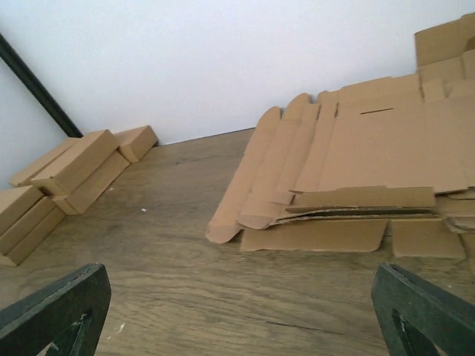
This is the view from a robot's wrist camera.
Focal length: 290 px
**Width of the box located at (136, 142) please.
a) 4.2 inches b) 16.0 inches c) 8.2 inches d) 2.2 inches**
a

